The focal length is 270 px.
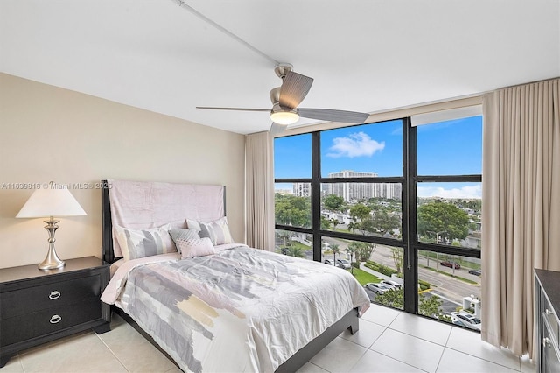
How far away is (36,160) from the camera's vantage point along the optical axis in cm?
269

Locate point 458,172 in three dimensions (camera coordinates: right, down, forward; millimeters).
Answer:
(1980, -161, 3012)

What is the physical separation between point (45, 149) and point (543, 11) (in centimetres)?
408

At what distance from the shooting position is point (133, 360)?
2.30 m

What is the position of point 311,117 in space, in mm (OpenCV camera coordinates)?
(270, -580, 2287)

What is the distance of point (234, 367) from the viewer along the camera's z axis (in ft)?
5.25

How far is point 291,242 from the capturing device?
14.8 ft

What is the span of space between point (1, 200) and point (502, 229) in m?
4.69

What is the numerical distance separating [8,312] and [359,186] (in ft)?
12.6

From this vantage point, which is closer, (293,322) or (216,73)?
(293,322)

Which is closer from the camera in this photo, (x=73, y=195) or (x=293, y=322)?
(x=293, y=322)

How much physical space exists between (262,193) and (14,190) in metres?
3.00

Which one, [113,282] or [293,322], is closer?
[293,322]

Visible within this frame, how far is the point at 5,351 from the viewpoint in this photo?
2.18 meters

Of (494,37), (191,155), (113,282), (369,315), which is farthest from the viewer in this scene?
(191,155)

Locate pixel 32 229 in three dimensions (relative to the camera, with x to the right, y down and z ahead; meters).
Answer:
(-2.44, 0.43, 2.68)

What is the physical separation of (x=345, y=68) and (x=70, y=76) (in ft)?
8.24

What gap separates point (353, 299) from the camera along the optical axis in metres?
2.68

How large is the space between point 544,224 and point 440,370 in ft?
5.05

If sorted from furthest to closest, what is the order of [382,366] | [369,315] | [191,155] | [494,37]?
[191,155]
[369,315]
[382,366]
[494,37]

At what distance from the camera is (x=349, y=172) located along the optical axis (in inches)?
152

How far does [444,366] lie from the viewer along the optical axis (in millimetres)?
2289

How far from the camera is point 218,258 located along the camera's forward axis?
3.11m
